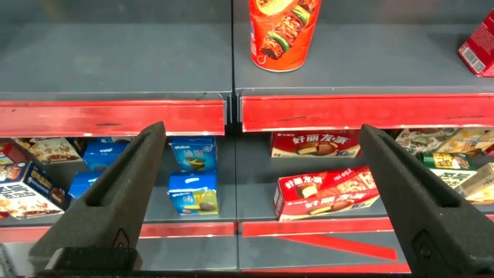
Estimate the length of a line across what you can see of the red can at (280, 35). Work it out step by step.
Real size ~ 7.1 cm
Opposite edges: (251, 35), (312, 35)
Size in pixels = 312 - 251 = 61 px
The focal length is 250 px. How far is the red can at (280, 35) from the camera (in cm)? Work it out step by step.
Distance = focal length * real size / size in pixels = 250 * 7.1 / 61 = 29.1 cm
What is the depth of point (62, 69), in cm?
30.1
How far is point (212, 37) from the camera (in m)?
0.339
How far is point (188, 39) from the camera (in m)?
0.336
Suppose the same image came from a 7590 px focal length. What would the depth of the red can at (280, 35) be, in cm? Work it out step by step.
Distance = focal length * real size / size in pixels = 7590 * 7.1 / 61 = 883.4 cm
